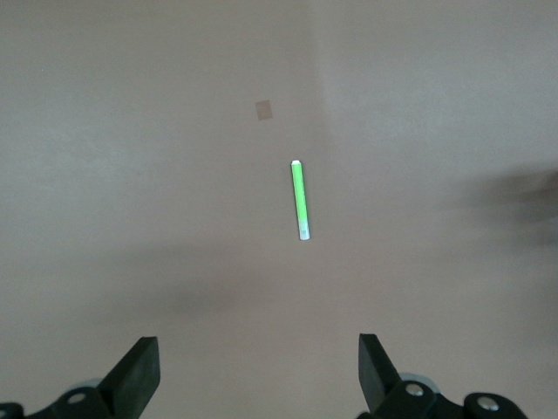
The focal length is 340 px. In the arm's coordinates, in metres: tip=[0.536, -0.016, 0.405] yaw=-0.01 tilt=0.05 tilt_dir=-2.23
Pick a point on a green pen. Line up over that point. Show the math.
Green pen: pixel (300, 199)
Spot straight below the gripper: (283, 218)
Error right in the image ≈ 0.029 m
Error up in the image ≈ 0.032 m
Image right, in the arm's axes = (cos(yaw), sin(yaw)) = (cos(-0.01), sin(-0.01)) = (1.000, -0.010)
Image up, in the arm's axes = (-sin(yaw), cos(yaw)) = (0.010, 1.000)
Move = error right × image right + error up × image up = 0.029 × (1.000, -0.010) + 0.032 × (0.010, 1.000) = (0.029, 0.032) m
Goal = tip + move = (0.536, -0.016) + (0.029, 0.032) = (0.565, 0.016) m
Length of the move = √(0.029² + 0.032²) = 0.043 m
Lined up already (within 0.02 m)? 0.043 ≥ 0.02, so no
